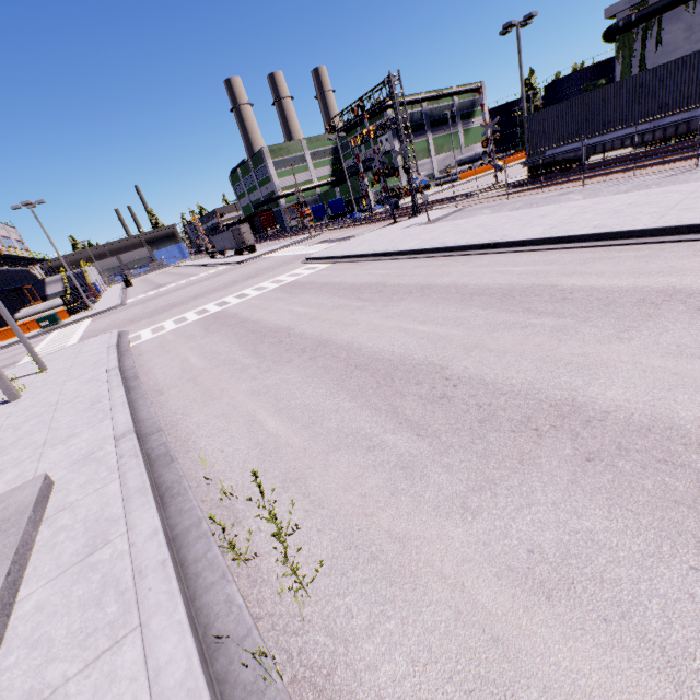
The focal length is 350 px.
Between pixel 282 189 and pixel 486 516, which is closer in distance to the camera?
pixel 486 516

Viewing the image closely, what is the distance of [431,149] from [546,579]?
72.4 m

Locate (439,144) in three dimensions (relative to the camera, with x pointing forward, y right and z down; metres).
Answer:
(63.88, 16.27, -37.43)

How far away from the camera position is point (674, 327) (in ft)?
16.4

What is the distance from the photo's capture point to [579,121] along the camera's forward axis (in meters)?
20.7

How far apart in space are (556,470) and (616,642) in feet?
4.73

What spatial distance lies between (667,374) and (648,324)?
1.43 meters

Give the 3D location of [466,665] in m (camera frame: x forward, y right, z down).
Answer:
(2.31, 0.77, 2.08)

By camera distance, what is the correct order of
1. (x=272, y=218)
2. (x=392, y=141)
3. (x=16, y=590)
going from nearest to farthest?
(x=16, y=590), (x=392, y=141), (x=272, y=218)

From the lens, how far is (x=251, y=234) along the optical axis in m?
48.0

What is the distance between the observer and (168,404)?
7.80 m

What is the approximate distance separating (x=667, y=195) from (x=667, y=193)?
37 centimetres

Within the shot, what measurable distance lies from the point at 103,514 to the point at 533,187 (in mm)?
23808

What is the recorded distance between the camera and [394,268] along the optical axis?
13.6 metres

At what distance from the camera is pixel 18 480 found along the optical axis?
595cm

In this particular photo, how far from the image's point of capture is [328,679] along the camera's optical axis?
2449mm

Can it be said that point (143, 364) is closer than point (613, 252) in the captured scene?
No

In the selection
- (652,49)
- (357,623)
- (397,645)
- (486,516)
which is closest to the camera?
(397,645)

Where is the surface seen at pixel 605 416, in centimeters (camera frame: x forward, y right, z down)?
(388, 283, 73)

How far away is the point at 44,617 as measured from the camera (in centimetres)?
328

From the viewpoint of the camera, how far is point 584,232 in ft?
31.3

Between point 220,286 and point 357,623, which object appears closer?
point 357,623

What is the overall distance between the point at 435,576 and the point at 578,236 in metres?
10.1
